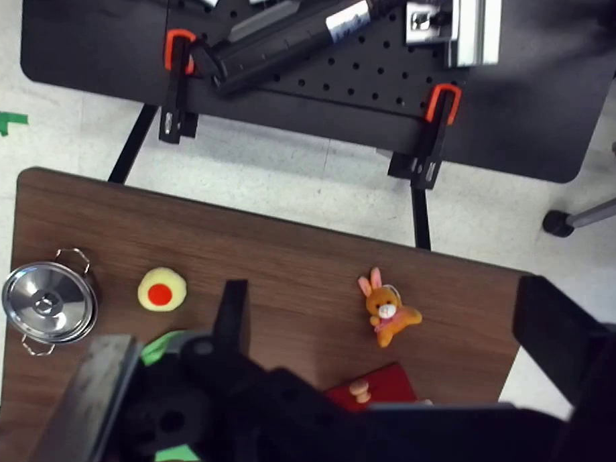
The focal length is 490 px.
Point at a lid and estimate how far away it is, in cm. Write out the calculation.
Pixel: (47, 296)
Opposite edges: (2, 302), (96, 302)
Apparent span = 96 - 2 = 94 px
Real span ≈ 9.9 cm
Distance from the camera = focal length * real span / apparent span = 490 * 9.9 / 94 = 51.6 cm
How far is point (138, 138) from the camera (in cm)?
103.3
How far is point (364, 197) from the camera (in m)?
1.24
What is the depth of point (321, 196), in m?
1.24
